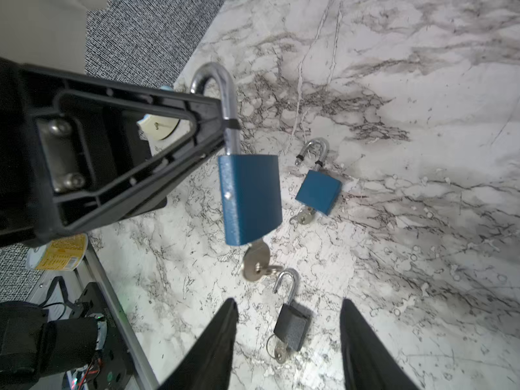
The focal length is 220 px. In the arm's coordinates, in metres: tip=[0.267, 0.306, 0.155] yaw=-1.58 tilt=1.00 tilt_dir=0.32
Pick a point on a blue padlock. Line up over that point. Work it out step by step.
Blue padlock: at (250, 199)
Going straight down, the gripper lands at: (353, 304)
Offset right in the picture ≈ -0.002 m
Offset up in the picture ≈ 0.039 m
Picture right, in the arm's axes = (cos(yaw), sin(yaw)) = (cos(-1.58), sin(-1.58)) = (-0.009, -1.000)
Picture up, in the arm's axes = (-sin(yaw), cos(yaw)) = (1.000, -0.009)
Move = offset right × picture right + offset up × picture up = -0.002 × (-0.009, -1.000) + 0.039 × (1.000, -0.009) = (0.039, 0.002) m
New position = tip + move = (0.267, 0.306) + (0.039, 0.002) = (0.306, 0.308) m
Length of the move = √(0.039² + 0.002²) = 0.039 m
Lined up already (within 0.02 m)? 0.039 ≥ 0.02, so no
